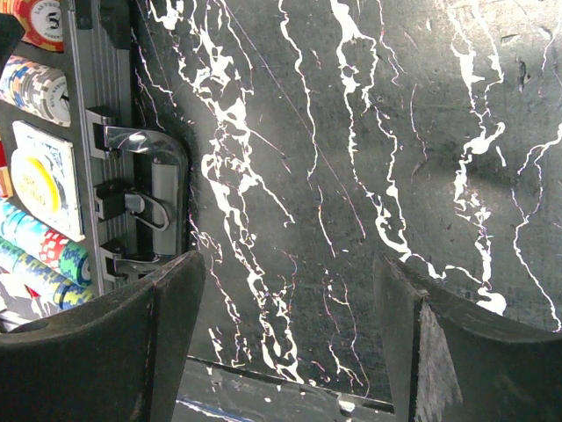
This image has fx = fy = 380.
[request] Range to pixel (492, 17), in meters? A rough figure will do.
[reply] 0.17 meters
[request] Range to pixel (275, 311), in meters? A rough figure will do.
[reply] 0.33 meters
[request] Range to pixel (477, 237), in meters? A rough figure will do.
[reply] 0.21 meters
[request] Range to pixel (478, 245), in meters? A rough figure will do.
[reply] 0.21 meters
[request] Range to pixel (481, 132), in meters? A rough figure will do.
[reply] 0.19 meters
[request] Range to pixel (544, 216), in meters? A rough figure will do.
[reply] 0.19 meters
